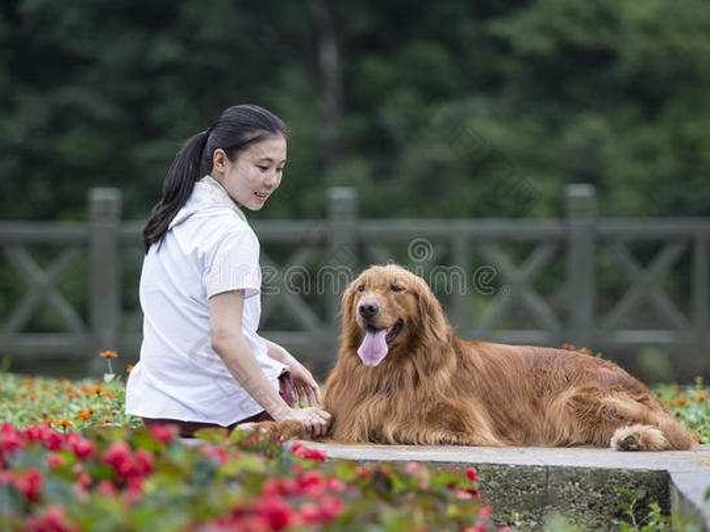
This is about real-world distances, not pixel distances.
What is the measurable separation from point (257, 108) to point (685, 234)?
13.0 m

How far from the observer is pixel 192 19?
34.1m

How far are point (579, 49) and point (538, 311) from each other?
15734mm

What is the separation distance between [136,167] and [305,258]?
13.6 m

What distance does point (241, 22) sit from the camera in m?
34.3

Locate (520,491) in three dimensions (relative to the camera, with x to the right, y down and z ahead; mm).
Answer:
(613, 840, 7058)

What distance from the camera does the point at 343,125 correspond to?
34.5 meters

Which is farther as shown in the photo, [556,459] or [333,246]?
[333,246]

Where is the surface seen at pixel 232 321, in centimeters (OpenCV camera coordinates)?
(-44, 20, 680)

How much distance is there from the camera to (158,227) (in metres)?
7.36

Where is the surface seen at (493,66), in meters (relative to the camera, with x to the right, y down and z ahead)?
(2.56, -3.68, 35.03)

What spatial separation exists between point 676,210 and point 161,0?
1029cm

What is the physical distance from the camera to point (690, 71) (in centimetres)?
3293

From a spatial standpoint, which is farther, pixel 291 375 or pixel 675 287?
pixel 675 287

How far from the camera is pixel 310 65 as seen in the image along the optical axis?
36094 mm

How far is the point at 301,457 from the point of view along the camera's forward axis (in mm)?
6035

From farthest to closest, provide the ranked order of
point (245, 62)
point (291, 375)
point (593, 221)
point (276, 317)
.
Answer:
point (245, 62) > point (276, 317) > point (593, 221) > point (291, 375)

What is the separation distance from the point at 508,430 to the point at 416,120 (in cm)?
2550

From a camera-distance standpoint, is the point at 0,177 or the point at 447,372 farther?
the point at 0,177

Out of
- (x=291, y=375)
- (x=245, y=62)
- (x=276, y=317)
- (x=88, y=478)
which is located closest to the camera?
(x=88, y=478)

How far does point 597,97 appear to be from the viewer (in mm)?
34684

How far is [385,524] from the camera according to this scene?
14.2 ft

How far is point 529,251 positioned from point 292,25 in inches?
289
